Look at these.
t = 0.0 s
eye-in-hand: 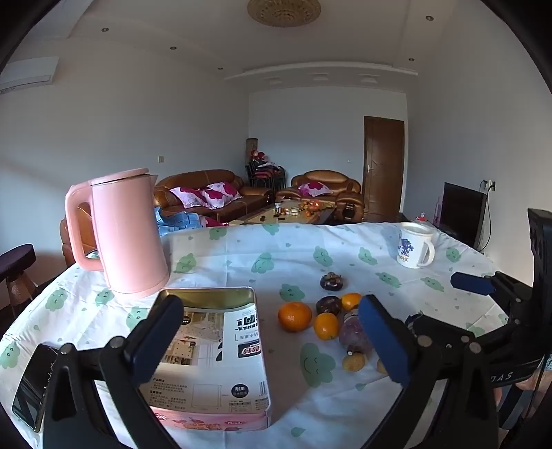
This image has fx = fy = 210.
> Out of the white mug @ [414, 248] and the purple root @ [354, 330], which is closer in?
The purple root
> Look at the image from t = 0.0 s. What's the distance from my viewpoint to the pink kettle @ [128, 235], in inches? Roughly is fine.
Approximately 12 in
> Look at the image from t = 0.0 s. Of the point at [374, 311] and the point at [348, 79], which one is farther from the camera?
The point at [348, 79]
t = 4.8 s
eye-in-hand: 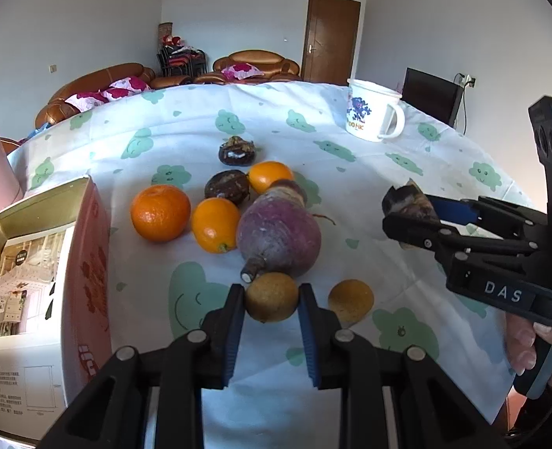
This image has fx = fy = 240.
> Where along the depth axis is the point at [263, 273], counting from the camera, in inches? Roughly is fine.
Approximately 5 in
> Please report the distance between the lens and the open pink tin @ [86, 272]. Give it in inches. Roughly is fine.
Approximately 4 in
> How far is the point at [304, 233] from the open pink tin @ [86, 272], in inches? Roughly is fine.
Approximately 5 in
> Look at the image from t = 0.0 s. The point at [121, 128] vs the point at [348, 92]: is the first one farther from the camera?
No
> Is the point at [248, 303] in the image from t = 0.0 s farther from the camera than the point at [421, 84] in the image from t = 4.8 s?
No
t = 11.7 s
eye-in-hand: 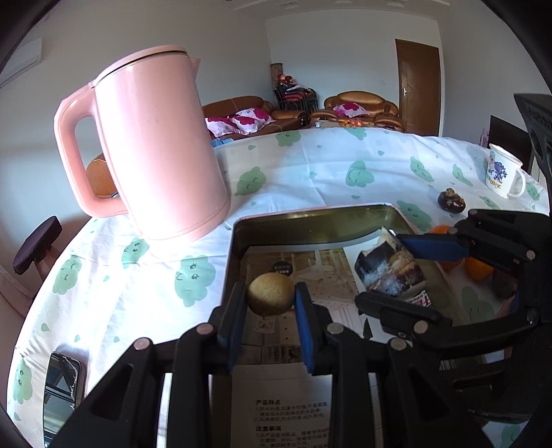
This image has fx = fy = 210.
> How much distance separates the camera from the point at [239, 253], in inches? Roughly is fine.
Approximately 8 in
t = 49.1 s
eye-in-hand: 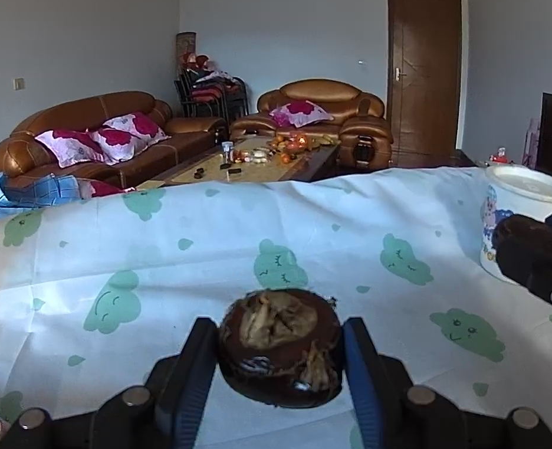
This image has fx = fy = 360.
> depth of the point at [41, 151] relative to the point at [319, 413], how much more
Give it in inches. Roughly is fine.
Approximately 71 in
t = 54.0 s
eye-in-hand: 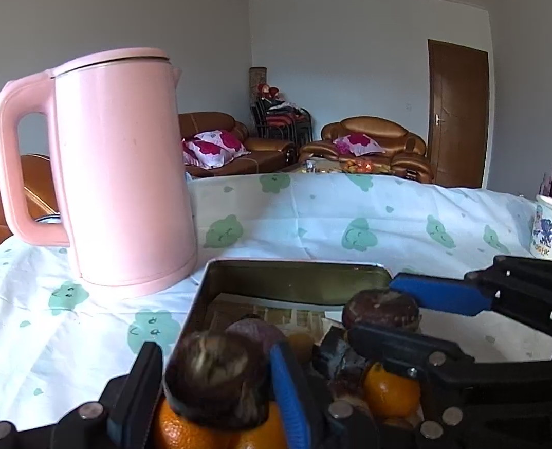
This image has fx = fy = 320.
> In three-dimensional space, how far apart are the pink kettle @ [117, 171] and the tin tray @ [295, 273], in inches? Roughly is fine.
Approximately 7 in
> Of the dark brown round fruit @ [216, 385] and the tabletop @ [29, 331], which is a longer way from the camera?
The tabletop
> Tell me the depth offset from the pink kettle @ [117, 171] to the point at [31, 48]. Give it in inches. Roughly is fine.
Approximately 53 in
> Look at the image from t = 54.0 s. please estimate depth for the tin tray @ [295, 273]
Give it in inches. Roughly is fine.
Approximately 10 in
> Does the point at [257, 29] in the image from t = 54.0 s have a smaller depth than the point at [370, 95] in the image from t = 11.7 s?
No
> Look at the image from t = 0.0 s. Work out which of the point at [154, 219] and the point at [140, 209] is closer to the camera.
The point at [140, 209]
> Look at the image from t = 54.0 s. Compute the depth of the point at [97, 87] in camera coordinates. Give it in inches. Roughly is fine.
Approximately 8 in
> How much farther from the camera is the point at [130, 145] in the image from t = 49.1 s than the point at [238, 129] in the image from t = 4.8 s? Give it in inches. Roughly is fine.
83 in
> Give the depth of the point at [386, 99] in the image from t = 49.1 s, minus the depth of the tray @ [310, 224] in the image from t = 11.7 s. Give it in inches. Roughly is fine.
147 in
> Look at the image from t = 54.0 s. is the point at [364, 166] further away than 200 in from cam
No
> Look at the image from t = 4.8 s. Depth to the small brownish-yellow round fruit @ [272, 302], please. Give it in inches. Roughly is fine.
Approximately 4 in
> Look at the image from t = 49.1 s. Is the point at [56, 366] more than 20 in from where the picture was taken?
No
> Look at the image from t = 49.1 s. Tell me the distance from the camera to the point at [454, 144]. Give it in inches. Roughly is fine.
Approximately 155 in
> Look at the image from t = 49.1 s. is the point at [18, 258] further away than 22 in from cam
No
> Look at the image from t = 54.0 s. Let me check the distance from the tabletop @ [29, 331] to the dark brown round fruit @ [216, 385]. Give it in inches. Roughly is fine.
Approximately 9 in
